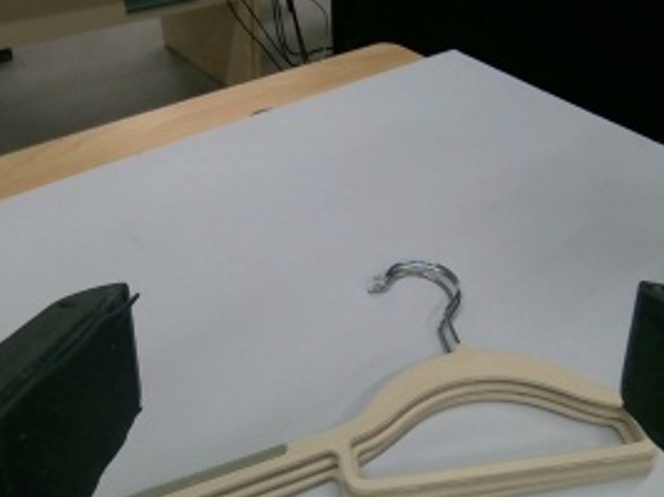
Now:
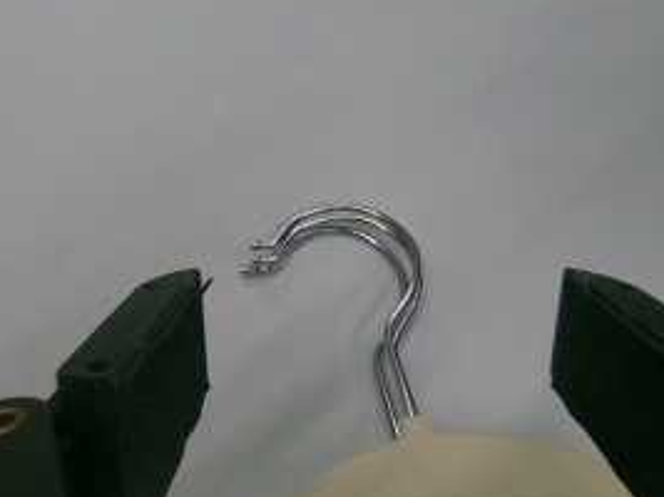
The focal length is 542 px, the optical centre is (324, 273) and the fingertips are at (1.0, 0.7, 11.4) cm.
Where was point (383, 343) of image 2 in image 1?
[442, 322]
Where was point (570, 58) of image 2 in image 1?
[544, 189]
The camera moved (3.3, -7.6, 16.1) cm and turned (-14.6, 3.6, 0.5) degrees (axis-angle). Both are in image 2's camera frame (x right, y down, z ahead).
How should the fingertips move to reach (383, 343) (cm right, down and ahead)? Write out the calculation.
Same point in image 1: (442, 322)
Lens distortion: small
With the camera's turn undone = (442, 322) rotated by (14.6, -3.6, -0.5) degrees = (407, 182)
Disparity in y = 182 − 343 = -161 px
Pixels from centre = 182 − 273 = -91 px
Depth = (focal length × move down − pixels from centre × move ahead) ÷ disparity = (542 × (-7.6) − (-91) × 16.1) ÷ (-161) = (-4119.2 − (-1465.1)) ÷ (-161) = -2654.1 ÷ (-161) = 16.5 cm
Right of the camera = (x − centre x) × depth ÷ focal length = (383 − 324) × 16.5 ÷ 542 = 1.8 cm
Down from the camera = (y − centre y) × depth ÷ focal length = (343 − 273) × 16.5 ÷ 542 = 2.1 cm
Offset = (right, down, depth) − fingertips = (1.8, 2.1, 16.5) − (1.0, 0.7, 11.4) = (0.8, 1.4, 5.1) cm
Would the fingertips close on that exact spot? no
